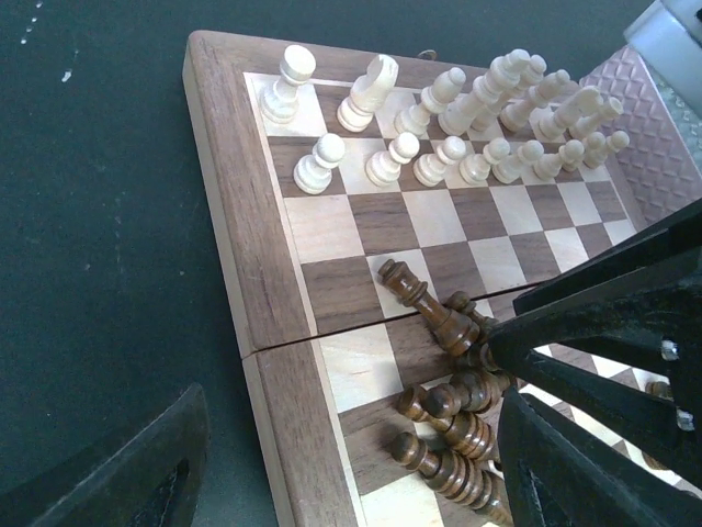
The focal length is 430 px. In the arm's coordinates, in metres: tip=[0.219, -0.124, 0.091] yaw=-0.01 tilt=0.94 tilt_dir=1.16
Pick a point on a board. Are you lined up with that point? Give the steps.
Board: at (301, 255)
Going straight down, the gripper lands at: (270, 424)
Gap right in the image: about 0.006 m
Gap up in the image: about 0.064 m
Image right, in the arm's axes = (cos(yaw), sin(yaw)) = (cos(-0.01), sin(-0.01)) = (1.000, -0.010)
Image up, in the arm's axes = (-sin(yaw), cos(yaw)) = (0.010, 1.000)
Move = gap right * image right + gap up * image up = 0.006 * (1.000, -0.010) + 0.064 * (0.010, 1.000) = (0.007, 0.064) m
Target = tip + move = (0.219, -0.124) + (0.007, 0.064) = (0.226, -0.060) m
Distance to move = sqrt(0.007^2 + 0.064^2) = 0.064 m
Lined up (within 0.02 m)? 0.064 >= 0.02, so no
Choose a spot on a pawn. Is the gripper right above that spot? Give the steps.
Pawn: at (430, 167)
Going straight down, the gripper lands at: (270, 424)
Gap right in the image: about 0.066 m
Gap up in the image: about 0.118 m
Image right, in the arm's axes = (cos(yaw), sin(yaw)) = (cos(-0.01), sin(-0.01)) = (1.000, -0.010)
Image up, in the arm's axes = (-sin(yaw), cos(yaw)) = (0.010, 1.000)
Move = gap right * image right + gap up * image up = 0.066 * (1.000, -0.010) + 0.118 * (0.010, 1.000) = (0.067, 0.117) m
Target = tip + move = (0.219, -0.124) + (0.067, 0.117) = (0.286, -0.007) m
Distance to move = sqrt(0.067^2 + 0.117^2) = 0.135 m
Lined up (within 0.02 m)? 0.135 >= 0.02, so no
